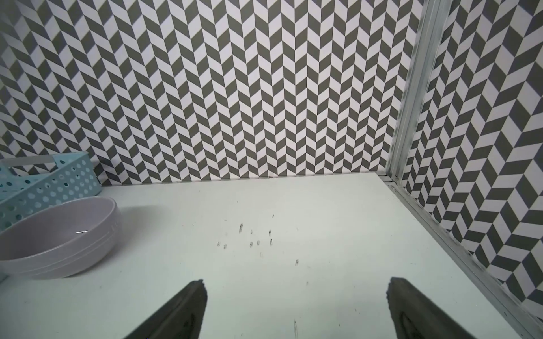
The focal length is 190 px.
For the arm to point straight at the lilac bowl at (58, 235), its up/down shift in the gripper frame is 12.3 cm down.
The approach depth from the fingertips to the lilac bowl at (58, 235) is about 15.8 cm.
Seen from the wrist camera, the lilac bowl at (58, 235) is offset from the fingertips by 34.4 cm to the left.
